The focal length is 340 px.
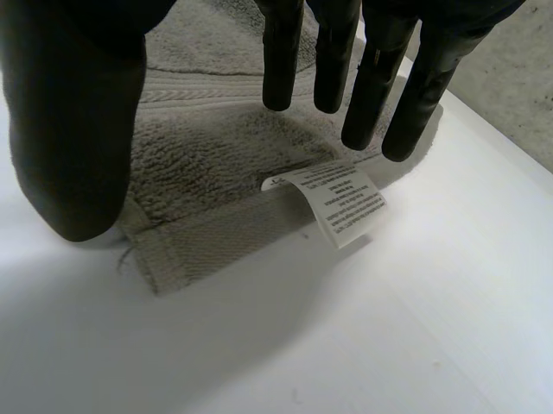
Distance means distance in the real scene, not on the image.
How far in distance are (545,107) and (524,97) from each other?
33 millimetres

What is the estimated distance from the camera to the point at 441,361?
127 millimetres

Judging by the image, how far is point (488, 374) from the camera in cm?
13.4

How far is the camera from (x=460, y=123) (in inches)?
18.26

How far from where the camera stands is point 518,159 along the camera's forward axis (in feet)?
1.577

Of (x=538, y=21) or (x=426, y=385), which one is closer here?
(x=426, y=385)

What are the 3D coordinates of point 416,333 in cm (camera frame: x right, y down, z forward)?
(5.6, 5.0, 13.2)

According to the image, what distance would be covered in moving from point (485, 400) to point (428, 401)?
28mm

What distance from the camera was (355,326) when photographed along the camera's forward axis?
0.402 feet

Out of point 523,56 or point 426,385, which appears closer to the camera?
point 426,385

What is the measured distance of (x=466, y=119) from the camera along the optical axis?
1.633 feet

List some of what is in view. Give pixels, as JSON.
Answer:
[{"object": "white care label", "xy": [341, 203]}]

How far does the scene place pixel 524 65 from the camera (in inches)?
20.51

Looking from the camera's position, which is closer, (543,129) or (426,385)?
(426,385)

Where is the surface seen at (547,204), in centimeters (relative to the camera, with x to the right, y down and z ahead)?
(31.3, 0.1, 38.5)

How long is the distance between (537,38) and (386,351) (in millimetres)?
604

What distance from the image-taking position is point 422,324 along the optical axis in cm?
13.6

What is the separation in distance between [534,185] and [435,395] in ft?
1.379
